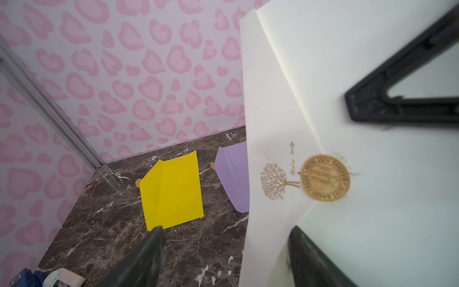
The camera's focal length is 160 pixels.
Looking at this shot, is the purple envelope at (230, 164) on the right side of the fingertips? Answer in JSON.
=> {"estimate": true}
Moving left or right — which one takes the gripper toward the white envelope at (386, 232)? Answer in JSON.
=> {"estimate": "right"}
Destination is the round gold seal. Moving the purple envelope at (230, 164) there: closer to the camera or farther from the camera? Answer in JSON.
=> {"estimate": "closer"}
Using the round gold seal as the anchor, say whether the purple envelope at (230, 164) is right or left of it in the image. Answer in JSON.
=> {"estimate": "left"}
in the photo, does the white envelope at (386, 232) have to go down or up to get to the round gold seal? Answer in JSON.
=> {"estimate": "up"}
